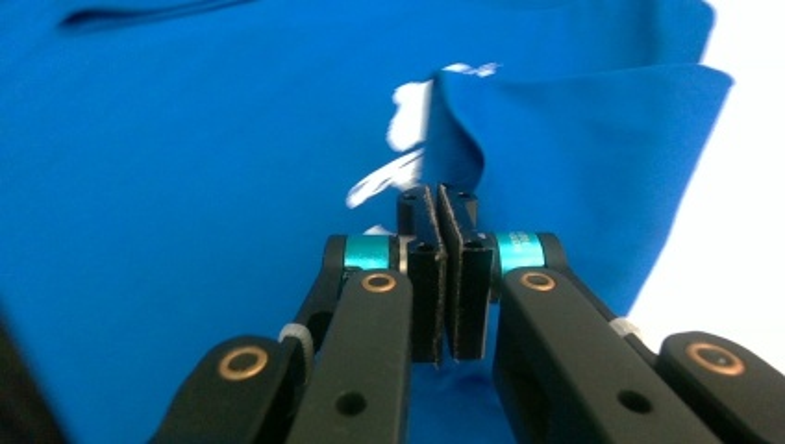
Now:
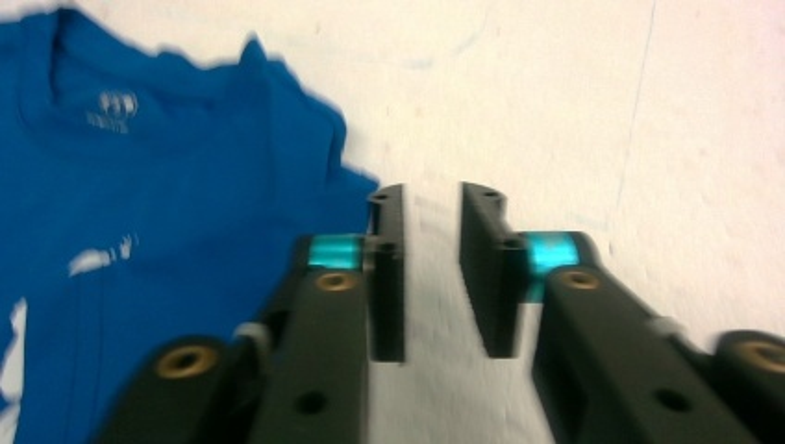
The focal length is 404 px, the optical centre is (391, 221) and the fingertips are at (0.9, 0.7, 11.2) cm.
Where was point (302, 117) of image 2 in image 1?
[687, 1]
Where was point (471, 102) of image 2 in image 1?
out of view
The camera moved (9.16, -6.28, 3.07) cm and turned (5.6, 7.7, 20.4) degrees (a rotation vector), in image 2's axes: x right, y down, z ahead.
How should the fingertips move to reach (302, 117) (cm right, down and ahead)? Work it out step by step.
In image 1: (687, 1)
Lens distortion: small
Corrected for the turn = (687, 1) rotated by (-5.6, -7.7, -20.4) degrees = (524, -6)
Disparity in x = 524 - 302 = 222 px
Pixels from centre = 524 - 391 = 133 px
Depth = (focal length × move right - pixels from centre × move ahead) / disparity = (404 × 9.16 - 133 × 3.07) / 222 = (3700.64 - 408.31) / 222 = 3292.33 / 222 = 14.8 cm
Right of the camera = (x - centre x) × depth / focal length = (302 - 391) × 14.8 / 404 = -3.3 cm
Down from the camera = (y - centre y) × depth / focal length = (117 - 221) × 14.8 / 404 = -3.8 cm
Offset = (right, down, depth) - fingertips = (-3.3, -3.8, 14.8) - (0.9, 0.7, 11.2) = (-4.2, -4.5, 3.6) cm
If I closed now, would that point be between the fingertips? no
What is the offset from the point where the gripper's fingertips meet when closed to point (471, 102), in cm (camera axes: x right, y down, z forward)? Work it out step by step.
In image 1: out of view, so can't triangulate
Depth ≈ 16.4 cm
Right of the camera = (x - centre x) × depth / focal length = (471 - 391) × 16.4 / 404 = 3.2 cm
Down from the camera = (y - centre y) × depth / focal length = (102 - 221) × 16.4 / 404 = -4.8 cm
Offset = (right, down, depth) - fingertips = (3.2, -4.8, 16.4) - (0.9, 0.7, 11.2) = (2.3, -5.5, 5.2) cm
If I closed now, would that point be between the fingertips? no
